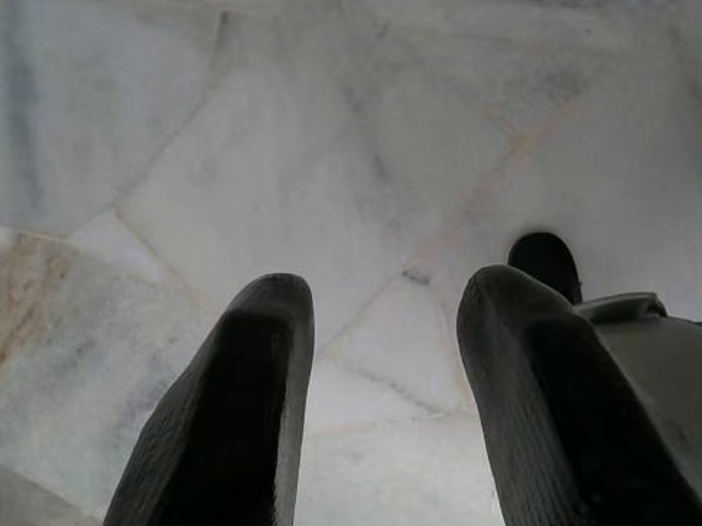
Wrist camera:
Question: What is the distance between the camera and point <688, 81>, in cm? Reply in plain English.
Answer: Point <688, 81> is at a depth of 60.0 cm.

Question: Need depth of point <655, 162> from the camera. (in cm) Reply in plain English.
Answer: Point <655, 162> appears at a camera distance of 60.9 cm.

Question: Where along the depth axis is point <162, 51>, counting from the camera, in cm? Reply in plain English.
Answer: The image puts point <162, 51> at a depth of 72.1 cm.

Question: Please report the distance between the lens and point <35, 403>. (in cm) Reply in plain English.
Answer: From the lens, point <35, 403> is about 78.4 cm away.

